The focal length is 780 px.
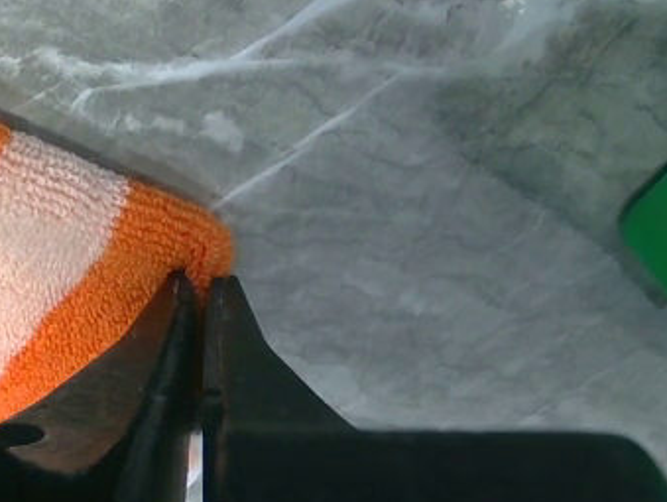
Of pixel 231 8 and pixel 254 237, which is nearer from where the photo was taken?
pixel 231 8

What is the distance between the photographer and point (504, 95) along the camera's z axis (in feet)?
0.471

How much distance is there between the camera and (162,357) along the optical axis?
3.92 inches

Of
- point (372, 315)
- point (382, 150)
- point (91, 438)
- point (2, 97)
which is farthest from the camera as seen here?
point (372, 315)

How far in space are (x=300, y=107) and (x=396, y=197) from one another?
0.093 feet

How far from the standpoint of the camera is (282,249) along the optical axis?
5.96 inches

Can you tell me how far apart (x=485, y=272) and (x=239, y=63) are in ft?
0.234

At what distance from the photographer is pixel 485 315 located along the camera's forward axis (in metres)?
0.175

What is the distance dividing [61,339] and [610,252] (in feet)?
0.379

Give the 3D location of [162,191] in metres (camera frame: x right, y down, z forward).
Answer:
(-0.031, -0.011, 0.137)

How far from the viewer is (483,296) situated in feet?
0.562

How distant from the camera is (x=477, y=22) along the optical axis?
5.26 inches

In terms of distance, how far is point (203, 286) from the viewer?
0.481 feet

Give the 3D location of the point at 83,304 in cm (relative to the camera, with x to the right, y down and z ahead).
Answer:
(-4.8, 1.0, 14.5)

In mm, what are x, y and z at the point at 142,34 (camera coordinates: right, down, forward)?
(-31, -35, 120)

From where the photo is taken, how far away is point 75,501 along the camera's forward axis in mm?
44

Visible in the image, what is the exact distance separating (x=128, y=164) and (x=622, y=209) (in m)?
0.100

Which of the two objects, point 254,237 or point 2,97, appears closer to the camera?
point 2,97

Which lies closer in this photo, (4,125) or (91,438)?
(91,438)

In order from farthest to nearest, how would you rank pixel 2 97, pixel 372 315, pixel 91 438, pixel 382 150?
1. pixel 372 315
2. pixel 382 150
3. pixel 2 97
4. pixel 91 438

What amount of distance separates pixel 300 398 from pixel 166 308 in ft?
0.129

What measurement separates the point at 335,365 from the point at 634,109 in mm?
79

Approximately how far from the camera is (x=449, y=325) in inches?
6.86
